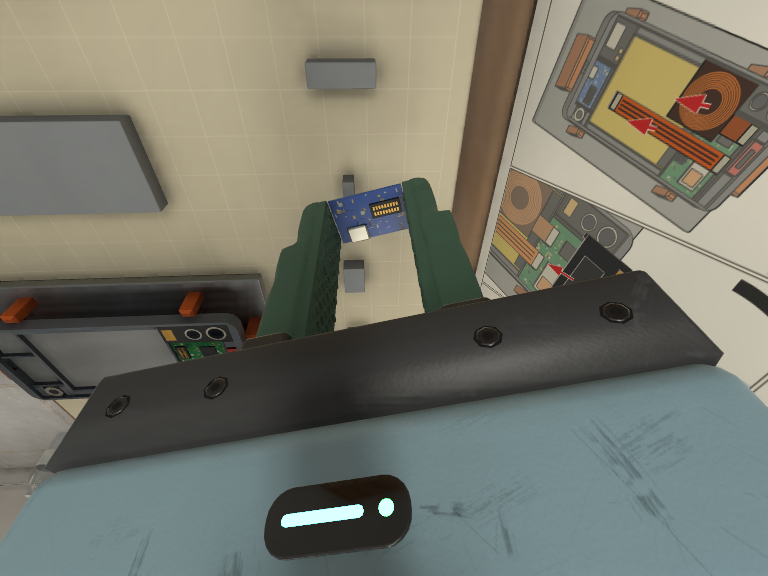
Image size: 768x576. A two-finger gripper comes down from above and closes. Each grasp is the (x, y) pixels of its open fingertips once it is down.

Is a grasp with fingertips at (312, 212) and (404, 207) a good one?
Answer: No

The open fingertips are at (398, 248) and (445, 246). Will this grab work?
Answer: No

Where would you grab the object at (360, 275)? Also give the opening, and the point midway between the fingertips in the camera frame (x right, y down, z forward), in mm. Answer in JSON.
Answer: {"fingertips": [[327, 273], [380, 271]], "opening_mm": 35, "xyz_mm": [-20, -10, 232]}

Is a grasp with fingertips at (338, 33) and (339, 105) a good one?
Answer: Yes

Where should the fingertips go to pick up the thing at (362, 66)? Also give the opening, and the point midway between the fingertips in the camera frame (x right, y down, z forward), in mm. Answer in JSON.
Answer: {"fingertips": [[338, 24], [343, 112]], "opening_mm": 33, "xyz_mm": [-19, -96, 157]}

